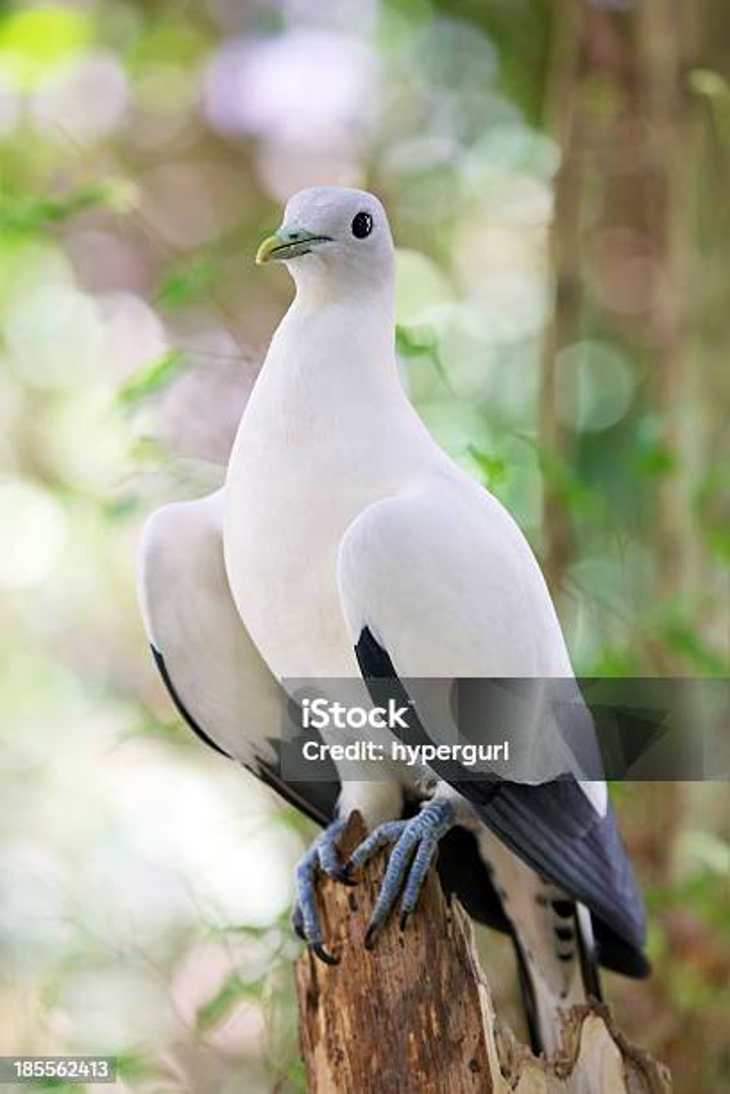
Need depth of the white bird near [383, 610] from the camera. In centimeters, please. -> About 80.7 centimeters
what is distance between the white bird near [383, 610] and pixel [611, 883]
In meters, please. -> About 0.165 meters
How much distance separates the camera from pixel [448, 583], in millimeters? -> About 818 millimeters
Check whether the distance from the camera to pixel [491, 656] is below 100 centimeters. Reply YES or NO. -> YES
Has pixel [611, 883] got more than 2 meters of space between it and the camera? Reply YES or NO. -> NO
